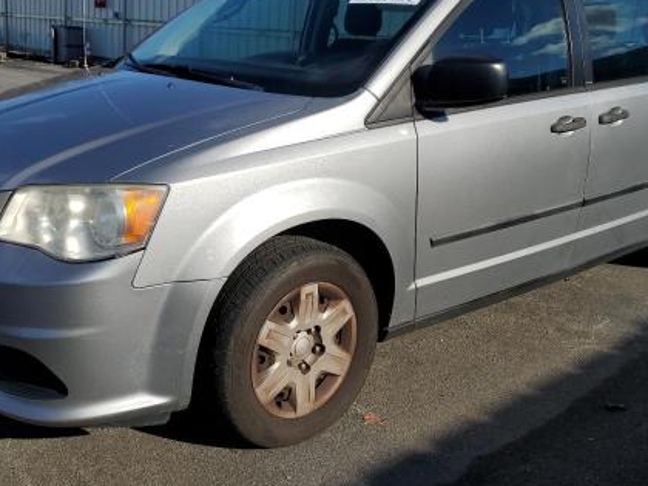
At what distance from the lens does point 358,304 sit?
2.93m

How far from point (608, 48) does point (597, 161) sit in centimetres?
58

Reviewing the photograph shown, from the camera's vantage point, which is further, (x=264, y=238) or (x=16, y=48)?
(x=16, y=48)

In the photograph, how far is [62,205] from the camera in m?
2.36

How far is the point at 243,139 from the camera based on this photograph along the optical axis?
2.55 m

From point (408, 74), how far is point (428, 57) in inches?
5.2

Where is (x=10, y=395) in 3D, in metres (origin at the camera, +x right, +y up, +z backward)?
(-0.98, -0.48, -2.46)

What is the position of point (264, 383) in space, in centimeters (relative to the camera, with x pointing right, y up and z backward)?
(-21, -49, -274)

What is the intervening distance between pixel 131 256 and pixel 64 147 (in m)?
0.49

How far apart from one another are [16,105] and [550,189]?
7.56 ft

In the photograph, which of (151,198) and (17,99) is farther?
(17,99)

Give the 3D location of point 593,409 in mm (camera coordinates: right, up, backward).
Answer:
(1105, -682, -3259)

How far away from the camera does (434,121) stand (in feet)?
9.90

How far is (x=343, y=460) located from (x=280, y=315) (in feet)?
1.88

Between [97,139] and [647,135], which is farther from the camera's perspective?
[647,135]

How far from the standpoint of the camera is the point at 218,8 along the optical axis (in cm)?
392

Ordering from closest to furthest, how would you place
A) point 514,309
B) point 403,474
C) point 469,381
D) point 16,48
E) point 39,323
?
point 39,323 < point 403,474 < point 469,381 < point 514,309 < point 16,48

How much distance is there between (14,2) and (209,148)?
23175 millimetres

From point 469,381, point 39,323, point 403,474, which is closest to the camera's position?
point 39,323

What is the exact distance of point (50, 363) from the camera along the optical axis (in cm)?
238

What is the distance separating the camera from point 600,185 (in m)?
3.81

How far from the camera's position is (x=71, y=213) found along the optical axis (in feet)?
7.71

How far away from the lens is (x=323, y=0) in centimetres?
350
